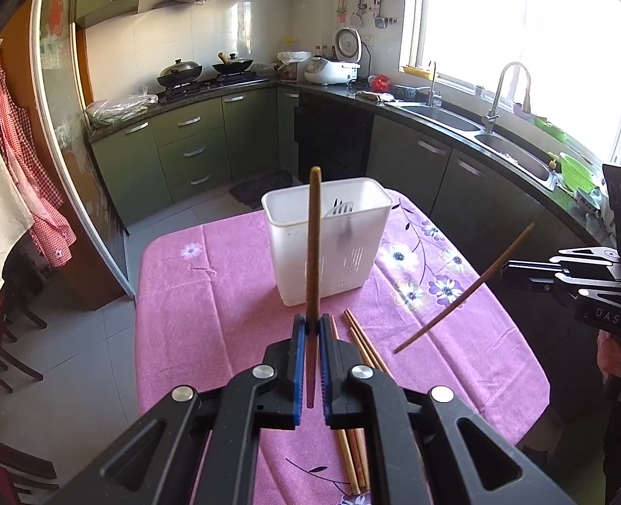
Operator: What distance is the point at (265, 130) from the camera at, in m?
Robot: about 1.694 metres
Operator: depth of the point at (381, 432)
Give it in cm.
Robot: about 5.3 centimetres
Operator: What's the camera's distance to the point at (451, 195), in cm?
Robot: about 87.8 centimetres
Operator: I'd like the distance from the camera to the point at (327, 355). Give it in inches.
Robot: about 3.5 inches
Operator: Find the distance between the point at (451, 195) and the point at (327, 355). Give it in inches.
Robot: about 39.0 inches
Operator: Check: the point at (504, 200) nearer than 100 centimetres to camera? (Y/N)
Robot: Y
